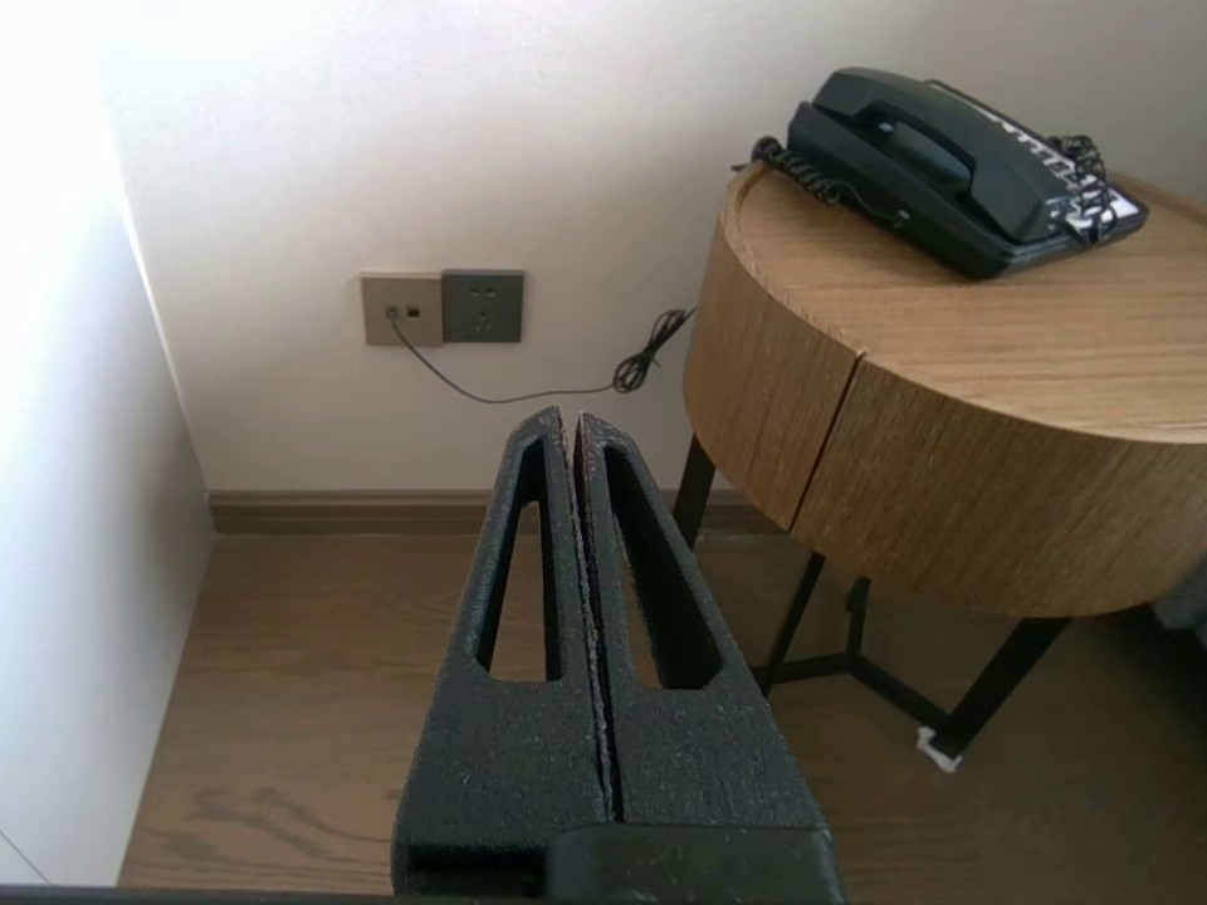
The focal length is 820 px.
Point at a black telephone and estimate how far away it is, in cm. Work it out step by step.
Location: (996, 196)
Endpoints: (794, 119), (1117, 239)
Apparent span = √((1117 − 794)² + (239 − 119)²) = 345 px
Physical span ≈ 24.0 cm
Distance from the camera = focal length × physical span / apparent span = 820 × 24.0 / 345 = 57.0 cm
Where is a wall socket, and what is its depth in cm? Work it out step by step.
Location: (404, 293)
Endpoints: (362, 309), (441, 309)
Apparent span = 441 − 362 = 79 px
Physical span ≈ 8.9 cm
Distance from the camera = focal length × physical span / apparent span = 820 × 8.9 / 79 = 92.4 cm
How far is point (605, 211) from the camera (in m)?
0.845
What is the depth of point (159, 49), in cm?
72.8
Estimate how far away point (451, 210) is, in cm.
84.2
